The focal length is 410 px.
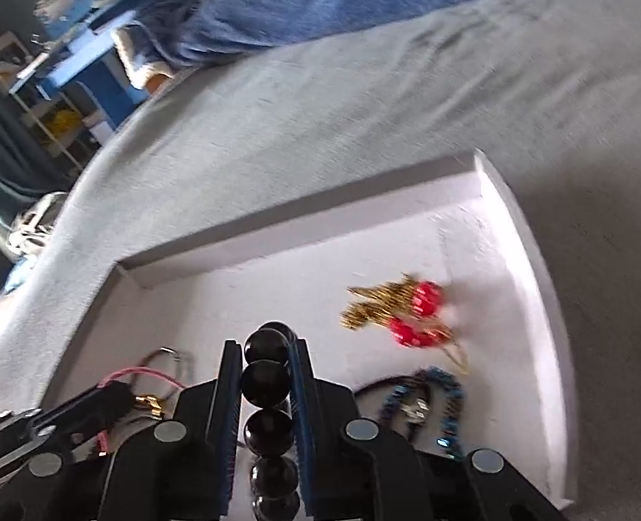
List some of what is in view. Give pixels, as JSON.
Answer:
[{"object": "dark bead bracelet", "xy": [270, 431]}]

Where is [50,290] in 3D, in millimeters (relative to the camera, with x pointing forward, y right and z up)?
(397, -313, -36)

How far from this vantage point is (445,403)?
15.8 cm

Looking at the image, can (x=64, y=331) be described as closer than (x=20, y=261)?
Yes

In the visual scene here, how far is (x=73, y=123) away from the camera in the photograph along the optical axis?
5.908 ft

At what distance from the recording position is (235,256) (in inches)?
11.26

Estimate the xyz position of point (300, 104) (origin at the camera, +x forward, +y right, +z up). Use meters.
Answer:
(0.481, -0.021, 0.195)

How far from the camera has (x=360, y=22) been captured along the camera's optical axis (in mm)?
715

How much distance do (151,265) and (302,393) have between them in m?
0.252

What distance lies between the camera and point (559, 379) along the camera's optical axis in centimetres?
12.1

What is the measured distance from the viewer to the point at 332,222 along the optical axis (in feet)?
0.846

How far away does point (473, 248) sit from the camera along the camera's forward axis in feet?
0.693

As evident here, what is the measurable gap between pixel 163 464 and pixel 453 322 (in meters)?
0.155

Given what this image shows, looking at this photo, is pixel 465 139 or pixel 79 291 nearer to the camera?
pixel 465 139

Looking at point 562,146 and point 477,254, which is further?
point 562,146

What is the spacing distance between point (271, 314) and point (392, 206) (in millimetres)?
98

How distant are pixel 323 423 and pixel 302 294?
16.5cm

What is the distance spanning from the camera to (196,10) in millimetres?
834
